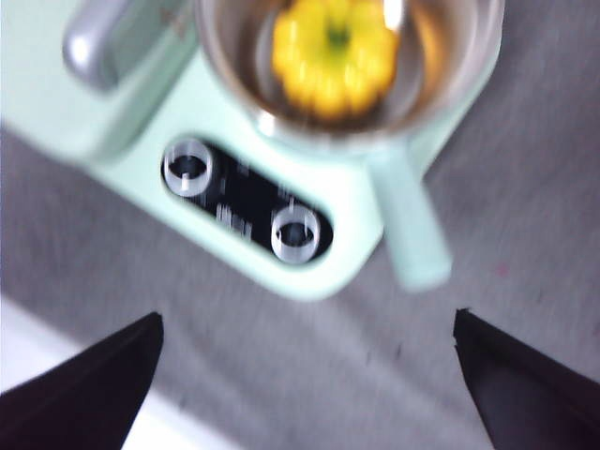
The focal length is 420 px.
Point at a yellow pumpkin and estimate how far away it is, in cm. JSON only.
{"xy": [336, 54], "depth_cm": 24.2}
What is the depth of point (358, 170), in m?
0.295
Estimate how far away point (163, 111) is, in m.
0.301
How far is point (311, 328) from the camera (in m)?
0.351
